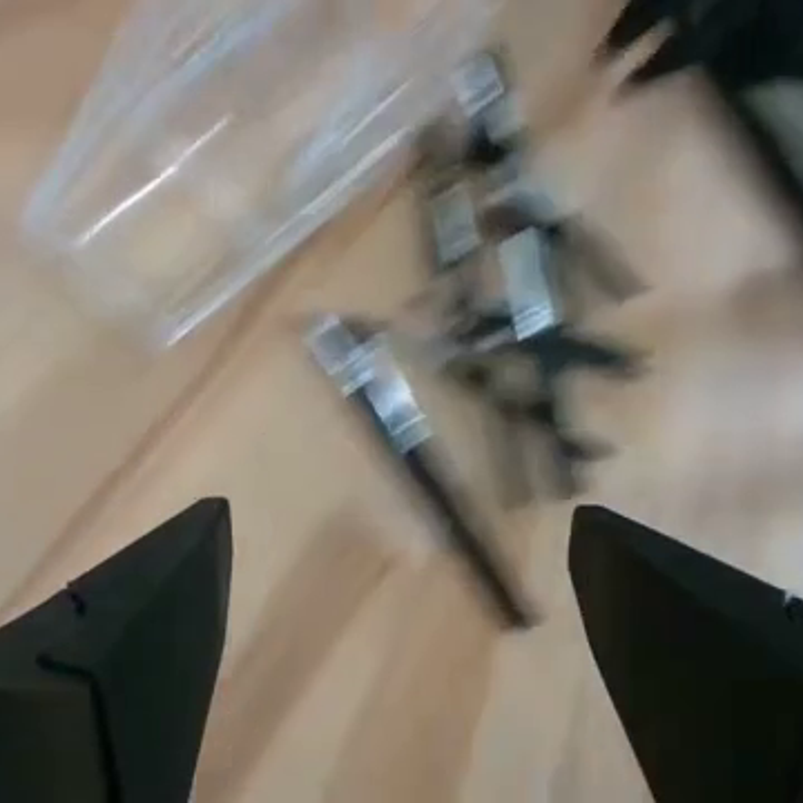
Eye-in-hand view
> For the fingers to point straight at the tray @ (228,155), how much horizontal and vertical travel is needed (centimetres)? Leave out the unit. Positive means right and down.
-4.8, -5.3
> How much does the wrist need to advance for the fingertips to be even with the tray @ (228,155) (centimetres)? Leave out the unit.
15.1
